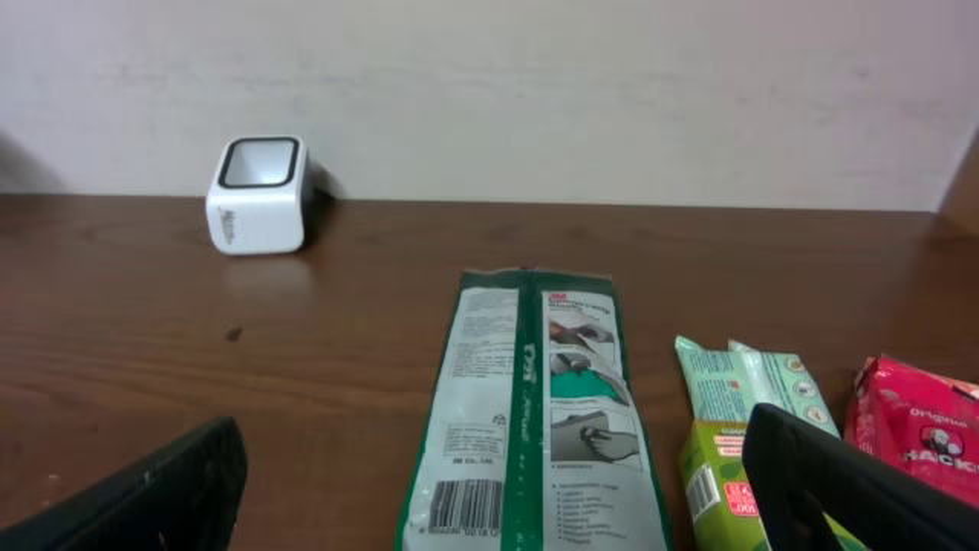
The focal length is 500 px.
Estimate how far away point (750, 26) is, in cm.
51.9
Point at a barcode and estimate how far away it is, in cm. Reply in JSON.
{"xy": [467, 502], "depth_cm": 25.2}
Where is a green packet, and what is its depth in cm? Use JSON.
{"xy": [739, 377], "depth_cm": 32.0}
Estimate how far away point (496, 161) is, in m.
0.598
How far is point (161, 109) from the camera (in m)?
0.571
